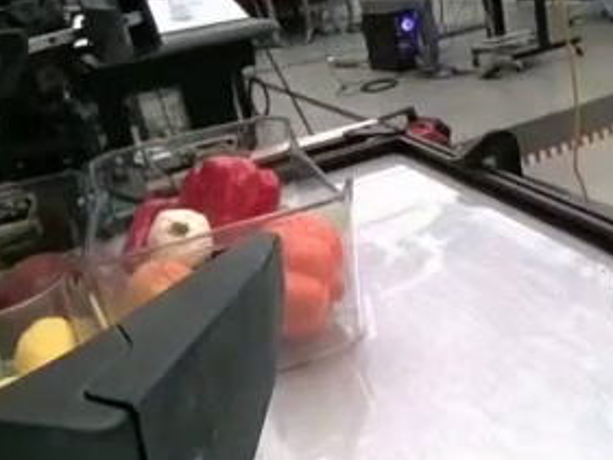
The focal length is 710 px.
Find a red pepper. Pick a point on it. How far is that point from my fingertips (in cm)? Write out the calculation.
Where the fingertips would meet: pixel (453, 262), depth ≈ 10.9 cm
Red pepper: pixel (230, 188), depth ≈ 51.3 cm
Forward = object depth - fingertip depth = 51.3 - 10.9 = 40.4 cm
Right of the fingertips ≈ -12.3 cm
Down from the fingertips ≈ 1.5 cm
Straight-line distance = √(forward² + right² + down²) = √(40.4² + (-12.3)² + 1.5²) = 42.3 cm
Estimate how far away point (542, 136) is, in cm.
361.2
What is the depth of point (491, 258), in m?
0.540
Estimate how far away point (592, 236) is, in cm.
53.6
